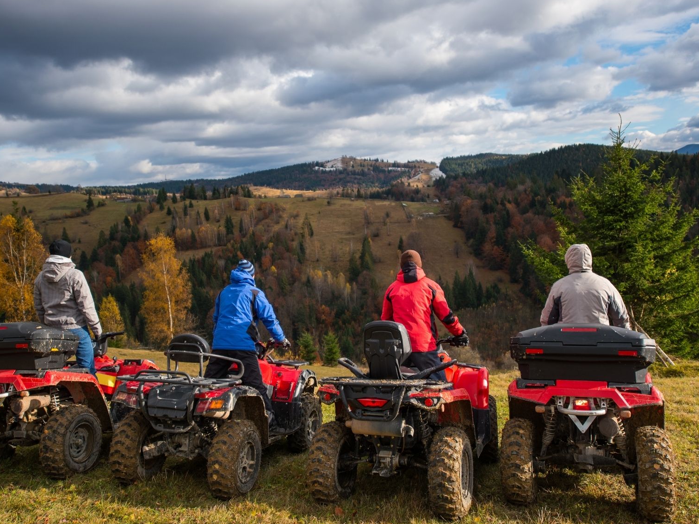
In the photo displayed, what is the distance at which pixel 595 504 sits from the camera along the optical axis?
203 inches

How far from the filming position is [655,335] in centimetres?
1819

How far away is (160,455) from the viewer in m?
5.96

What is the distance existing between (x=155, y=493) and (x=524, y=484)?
370cm

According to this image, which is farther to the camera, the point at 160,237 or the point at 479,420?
the point at 160,237

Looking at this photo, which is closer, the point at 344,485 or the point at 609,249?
the point at 344,485

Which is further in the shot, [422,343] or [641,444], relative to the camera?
[422,343]

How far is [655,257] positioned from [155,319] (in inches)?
1324

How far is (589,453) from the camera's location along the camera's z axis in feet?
16.3

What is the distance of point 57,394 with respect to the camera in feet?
21.3

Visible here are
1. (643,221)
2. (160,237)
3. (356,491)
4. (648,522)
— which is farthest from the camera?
(160,237)

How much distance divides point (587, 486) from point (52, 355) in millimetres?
6163

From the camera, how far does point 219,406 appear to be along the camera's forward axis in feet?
18.0

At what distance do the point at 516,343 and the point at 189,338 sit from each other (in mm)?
3660

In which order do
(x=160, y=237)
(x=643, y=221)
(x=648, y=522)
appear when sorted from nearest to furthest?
(x=648, y=522) < (x=643, y=221) < (x=160, y=237)

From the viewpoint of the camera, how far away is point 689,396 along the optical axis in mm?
9762

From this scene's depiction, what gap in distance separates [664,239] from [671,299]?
79.1 inches

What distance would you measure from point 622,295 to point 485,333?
64.0 metres

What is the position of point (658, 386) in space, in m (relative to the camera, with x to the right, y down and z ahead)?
(6.51, 2.64, 11.44)

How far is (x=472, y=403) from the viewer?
601cm

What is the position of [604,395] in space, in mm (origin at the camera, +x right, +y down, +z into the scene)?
(2242, 1176, 4756)

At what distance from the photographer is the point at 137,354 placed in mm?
26375

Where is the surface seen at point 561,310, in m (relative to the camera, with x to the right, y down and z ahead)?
(2.35, 0.53, 5.98)
